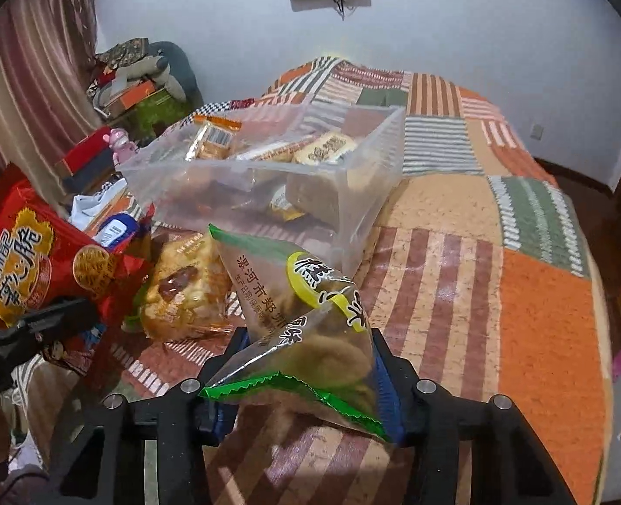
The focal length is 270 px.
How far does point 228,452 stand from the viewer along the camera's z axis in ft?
0.305

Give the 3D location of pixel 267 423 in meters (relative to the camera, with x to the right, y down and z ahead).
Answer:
(-0.020, 0.078, 0.104)

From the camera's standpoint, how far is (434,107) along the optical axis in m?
0.462

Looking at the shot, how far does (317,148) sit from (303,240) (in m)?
0.080

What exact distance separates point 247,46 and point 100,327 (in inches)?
65.97

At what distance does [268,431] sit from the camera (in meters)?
0.101

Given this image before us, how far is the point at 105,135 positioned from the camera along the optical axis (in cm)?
81.9

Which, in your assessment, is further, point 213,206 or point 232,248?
point 213,206

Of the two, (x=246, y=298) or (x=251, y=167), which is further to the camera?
(x=251, y=167)

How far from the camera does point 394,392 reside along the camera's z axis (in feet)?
0.241

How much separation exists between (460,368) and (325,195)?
11.2cm

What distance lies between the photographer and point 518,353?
4.33 inches

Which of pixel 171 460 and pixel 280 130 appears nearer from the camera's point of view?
pixel 171 460

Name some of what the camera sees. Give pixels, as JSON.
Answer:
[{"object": "clear plastic storage bin", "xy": [357, 199]}]

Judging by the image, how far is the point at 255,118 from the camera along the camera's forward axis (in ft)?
0.940

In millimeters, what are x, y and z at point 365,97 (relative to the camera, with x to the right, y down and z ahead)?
(121, -343, 515)

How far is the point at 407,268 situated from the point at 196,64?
1.858 meters

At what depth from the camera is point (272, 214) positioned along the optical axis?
0.530ft
